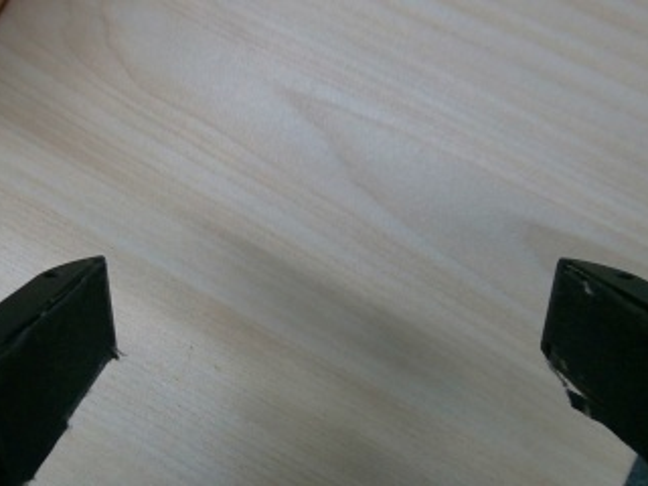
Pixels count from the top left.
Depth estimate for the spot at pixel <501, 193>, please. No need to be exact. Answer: around 144 mm
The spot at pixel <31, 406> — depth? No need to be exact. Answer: around 60 mm
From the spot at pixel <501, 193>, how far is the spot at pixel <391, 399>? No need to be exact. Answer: around 73 mm
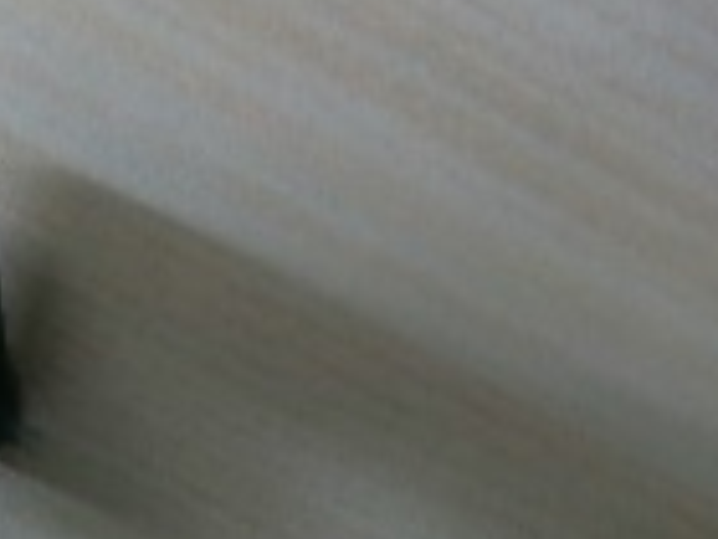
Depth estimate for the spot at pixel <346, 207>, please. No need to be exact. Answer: around 99 mm
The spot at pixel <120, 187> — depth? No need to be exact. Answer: around 101 mm
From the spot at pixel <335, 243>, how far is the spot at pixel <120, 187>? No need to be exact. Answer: around 20 mm
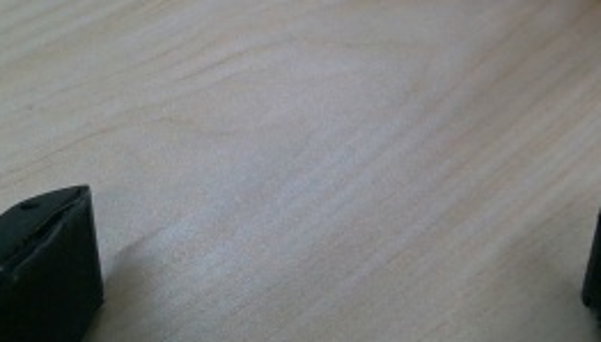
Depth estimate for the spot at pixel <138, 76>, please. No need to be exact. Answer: around 124 mm
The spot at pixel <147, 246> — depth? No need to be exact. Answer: around 105 mm
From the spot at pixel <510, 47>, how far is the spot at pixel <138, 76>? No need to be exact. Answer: around 96 mm
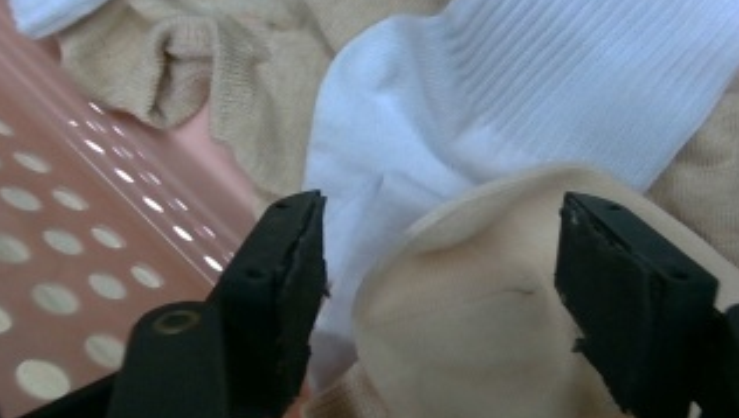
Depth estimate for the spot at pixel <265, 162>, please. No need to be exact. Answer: around 136 mm
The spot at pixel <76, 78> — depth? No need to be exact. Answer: around 150 mm
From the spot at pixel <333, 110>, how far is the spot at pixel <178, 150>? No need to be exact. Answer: around 57 mm
